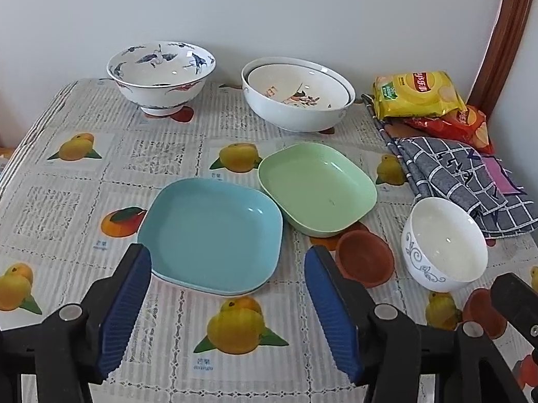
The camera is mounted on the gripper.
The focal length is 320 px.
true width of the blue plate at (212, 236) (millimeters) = 146
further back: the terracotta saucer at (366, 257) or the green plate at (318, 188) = green plate
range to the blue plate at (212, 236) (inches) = 13.6
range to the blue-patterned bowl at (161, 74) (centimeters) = 56.9
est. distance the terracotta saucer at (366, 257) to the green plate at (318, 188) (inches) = 4.8
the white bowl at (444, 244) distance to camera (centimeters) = 33.7
